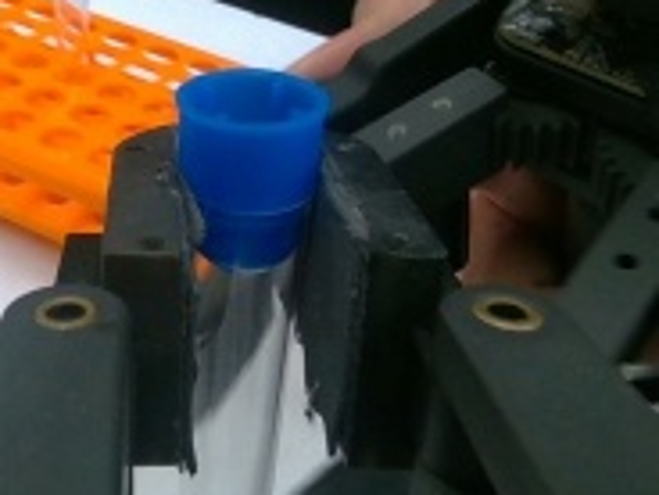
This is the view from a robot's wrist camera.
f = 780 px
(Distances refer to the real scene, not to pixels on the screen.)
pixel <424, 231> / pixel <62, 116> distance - 24.7 centimeters
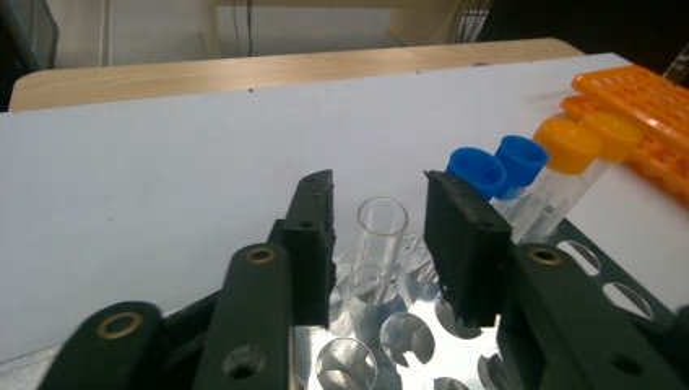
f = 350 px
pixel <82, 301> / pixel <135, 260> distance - 3.1 centimeters
